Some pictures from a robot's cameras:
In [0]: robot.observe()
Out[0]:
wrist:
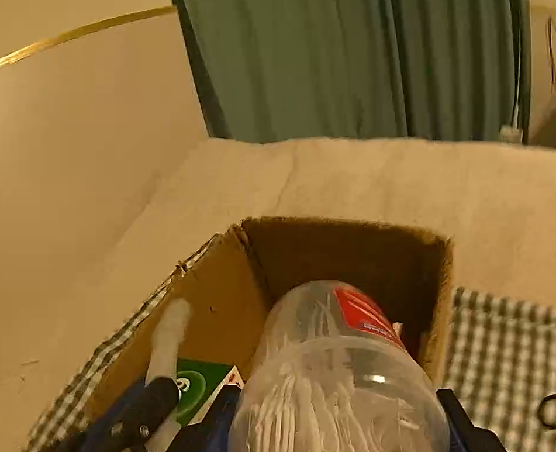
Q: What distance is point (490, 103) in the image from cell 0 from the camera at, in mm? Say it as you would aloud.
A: One thousand nine hundred millimetres
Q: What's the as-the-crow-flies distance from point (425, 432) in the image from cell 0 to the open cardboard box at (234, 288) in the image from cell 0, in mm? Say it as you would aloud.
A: Three hundred twelve millimetres
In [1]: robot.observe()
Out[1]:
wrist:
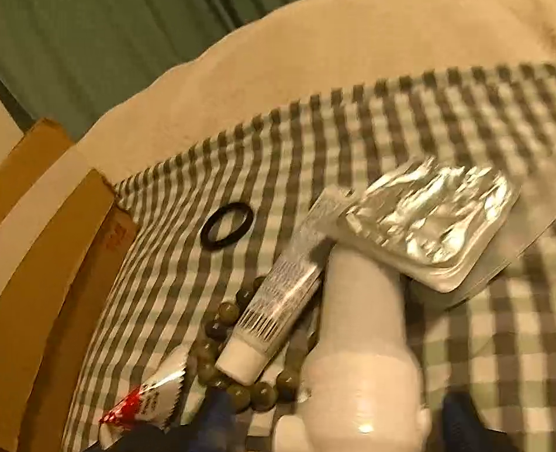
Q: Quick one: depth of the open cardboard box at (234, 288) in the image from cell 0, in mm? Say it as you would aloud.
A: Three hundred seventy-seven millimetres
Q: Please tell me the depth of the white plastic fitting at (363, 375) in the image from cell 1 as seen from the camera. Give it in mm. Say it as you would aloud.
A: Ninety-four millimetres
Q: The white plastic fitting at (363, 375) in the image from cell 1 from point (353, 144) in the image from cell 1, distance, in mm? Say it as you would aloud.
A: One hundred seventy-six millimetres
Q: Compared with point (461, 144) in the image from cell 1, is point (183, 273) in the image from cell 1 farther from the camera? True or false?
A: True
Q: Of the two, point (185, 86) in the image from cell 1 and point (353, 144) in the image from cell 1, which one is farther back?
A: Point (185, 86) in the image from cell 1
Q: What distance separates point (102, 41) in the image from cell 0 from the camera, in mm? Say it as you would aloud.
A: Seven hundred fifty-one millimetres
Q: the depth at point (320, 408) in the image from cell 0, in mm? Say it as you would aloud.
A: Eighty-five millimetres
